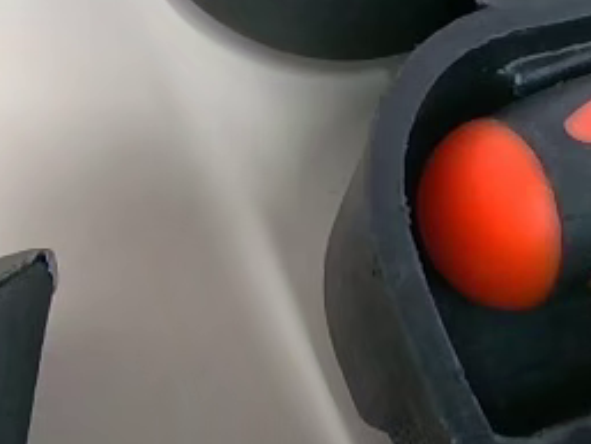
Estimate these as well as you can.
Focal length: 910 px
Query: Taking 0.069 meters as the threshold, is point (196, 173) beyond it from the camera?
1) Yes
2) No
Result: 1
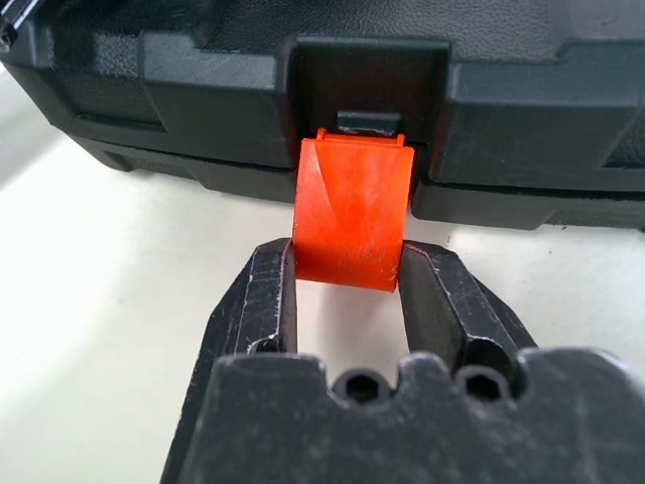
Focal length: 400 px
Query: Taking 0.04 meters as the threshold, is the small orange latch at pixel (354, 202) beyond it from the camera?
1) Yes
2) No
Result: 1
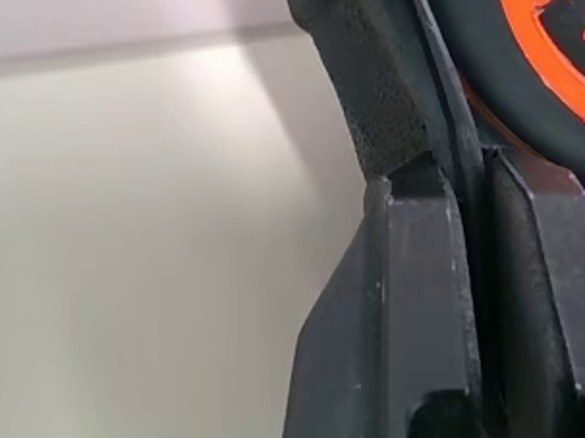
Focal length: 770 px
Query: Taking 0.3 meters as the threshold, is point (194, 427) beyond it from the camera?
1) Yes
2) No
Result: 2
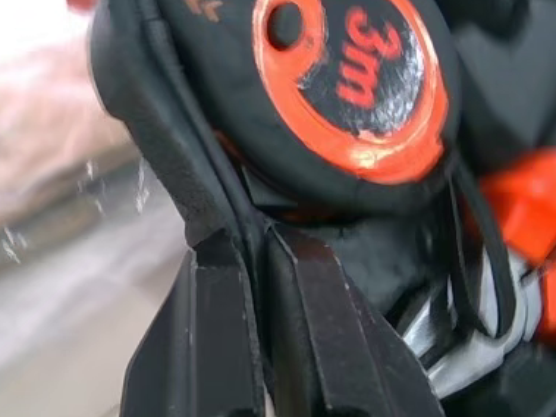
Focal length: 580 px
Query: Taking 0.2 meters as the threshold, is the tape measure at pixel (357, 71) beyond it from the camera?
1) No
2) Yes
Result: 1
